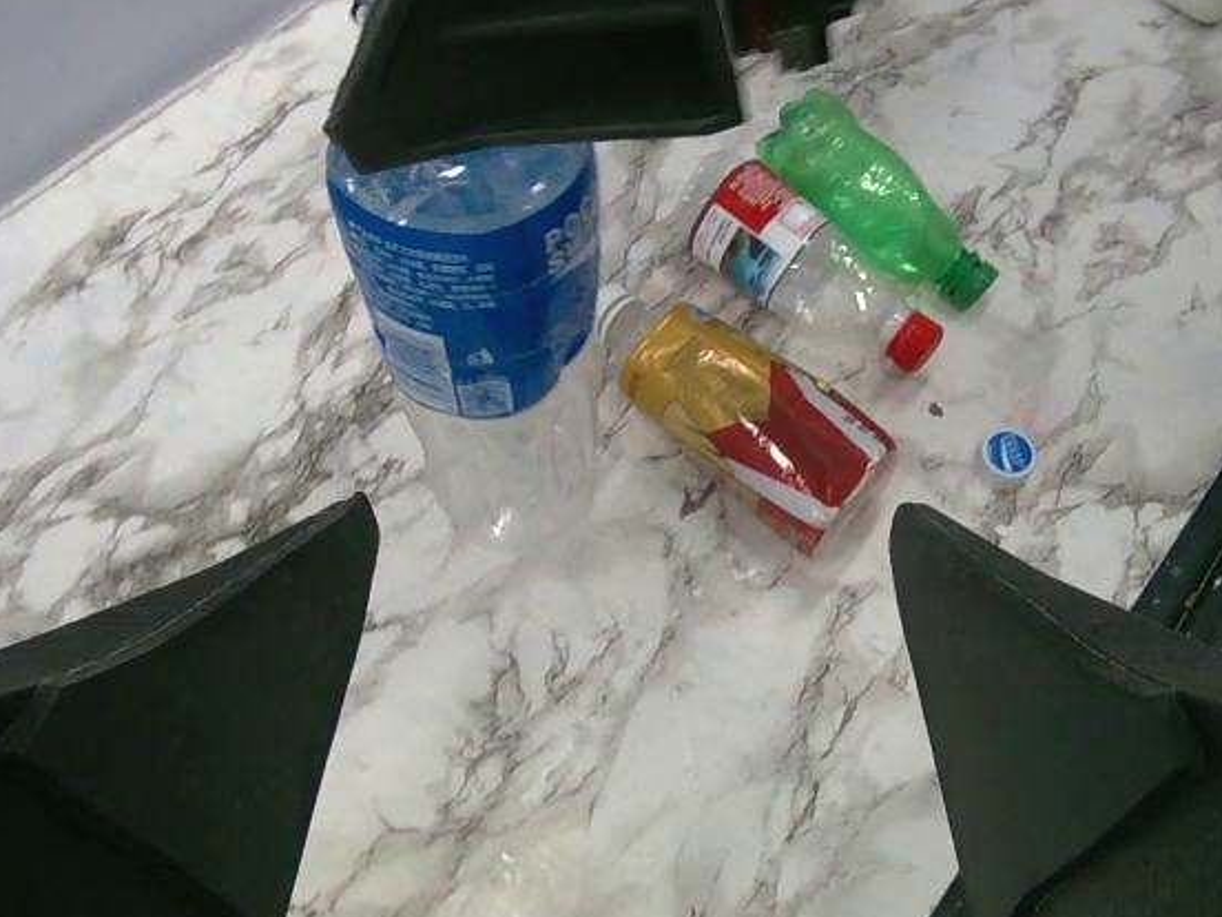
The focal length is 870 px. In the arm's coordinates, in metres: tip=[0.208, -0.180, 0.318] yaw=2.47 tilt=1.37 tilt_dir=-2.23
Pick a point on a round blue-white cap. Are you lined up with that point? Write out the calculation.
Round blue-white cap: at (1010, 455)
Where the gripper would land if lowered vertically: (683, 755)
Offset right in the image ≈ 0.179 m
Offset up in the image ≈ 0.148 m
Image right, in the arm's axes = (cos(yaw), sin(yaw)) = (cos(2.47), sin(2.47)) = (-0.783, 0.622)
Image up, in the arm's axes = (-sin(yaw), cos(yaw)) = (-0.622, -0.783)
Move = offset right · image right + offset up · image up = 0.179 · (-0.783, 0.622) + 0.148 · (-0.622, -0.783) = (-0.232, -0.005) m
Target = tip + move = (0.208, -0.180) + (-0.232, -0.005) = (-0.024, -0.185) m
Length of the move = √((-0.232)² + (-0.005)²) = 0.232 m
Lined up (within 0.02 m)? 0.232 ≥ 0.02, so no
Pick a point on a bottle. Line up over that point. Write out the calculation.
Bottle: at (824, 156)
Where the gripper would land if lowered vertically: (683, 755)
Offset right in the image ≈ 0.088 m
Offset up in the image ≈ 0.324 m
Image right, in the arm's axes = (cos(yaw), sin(yaw)) = (cos(2.47), sin(2.47)) = (-0.783, 0.622)
Image up, in the arm's axes = (-sin(yaw), cos(yaw)) = (-0.622, -0.783)
Move = offset right · image right + offset up · image up = 0.088 · (-0.783, 0.622) + 0.324 · (-0.622, -0.783) = (-0.270, -0.199) m
Target = tip + move = (0.208, -0.180) + (-0.270, -0.199) = (-0.062, -0.379) m
Length of the move = √((-0.270)² + (-0.199)²) = 0.335 m
Already lined up (within 0.02 m)? 0.335 ≥ 0.02, so no
